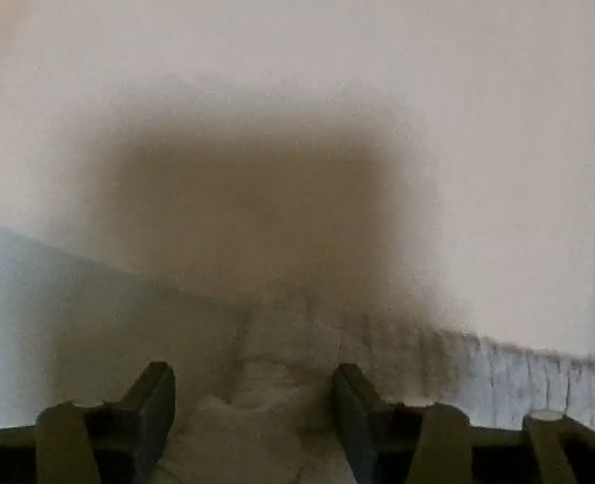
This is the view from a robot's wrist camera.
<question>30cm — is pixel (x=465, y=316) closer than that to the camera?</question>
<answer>yes</answer>
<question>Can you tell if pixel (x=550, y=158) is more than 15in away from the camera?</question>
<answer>no</answer>
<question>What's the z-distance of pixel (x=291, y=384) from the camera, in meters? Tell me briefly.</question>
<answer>In camera coordinates, pixel (x=291, y=384) has a depth of 0.176m.</answer>
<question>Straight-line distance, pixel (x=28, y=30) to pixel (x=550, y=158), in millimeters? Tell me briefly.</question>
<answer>Pixel (x=550, y=158) lies at a distance from pixel (x=28, y=30) of about 215mm.</answer>
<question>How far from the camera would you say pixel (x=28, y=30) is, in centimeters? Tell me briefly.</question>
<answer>The depth of pixel (x=28, y=30) is 19.2cm.</answer>
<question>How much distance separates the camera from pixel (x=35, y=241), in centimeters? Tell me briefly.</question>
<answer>The camera sees pixel (x=35, y=241) at a depth of 17.5cm.</answer>
